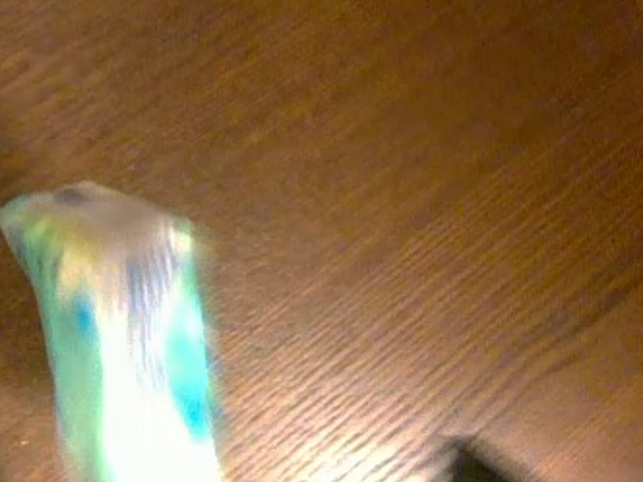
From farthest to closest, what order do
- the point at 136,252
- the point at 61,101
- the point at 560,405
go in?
the point at 560,405
the point at 61,101
the point at 136,252

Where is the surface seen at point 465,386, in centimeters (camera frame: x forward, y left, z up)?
(25.3, -5.4, -5.5)

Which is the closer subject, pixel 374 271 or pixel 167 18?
pixel 167 18

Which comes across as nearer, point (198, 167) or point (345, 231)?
point (198, 167)

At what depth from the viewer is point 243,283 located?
0.212 metres

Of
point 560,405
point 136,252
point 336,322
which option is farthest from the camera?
point 560,405

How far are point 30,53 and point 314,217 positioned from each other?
0.108 metres

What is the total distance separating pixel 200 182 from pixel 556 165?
0.149 metres

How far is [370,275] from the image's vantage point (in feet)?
0.767

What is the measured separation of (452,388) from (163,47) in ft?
0.536

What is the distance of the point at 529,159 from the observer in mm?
265

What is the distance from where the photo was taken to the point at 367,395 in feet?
0.768

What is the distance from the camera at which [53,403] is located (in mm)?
185

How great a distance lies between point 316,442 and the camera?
22.5 cm

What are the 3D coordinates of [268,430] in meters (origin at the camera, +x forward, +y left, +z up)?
(0.217, 0.019, -0.065)

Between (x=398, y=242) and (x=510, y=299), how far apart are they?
5.5 centimetres

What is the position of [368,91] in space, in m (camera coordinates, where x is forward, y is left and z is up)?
(0.232, -0.016, 0.054)

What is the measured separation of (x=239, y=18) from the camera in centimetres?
21.0

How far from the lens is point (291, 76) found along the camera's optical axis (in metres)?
0.219

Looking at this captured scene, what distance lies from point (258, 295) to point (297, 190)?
3.9cm

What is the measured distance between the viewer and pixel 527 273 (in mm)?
265

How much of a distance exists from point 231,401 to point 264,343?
0.022 metres

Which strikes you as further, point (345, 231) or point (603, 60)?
point (603, 60)
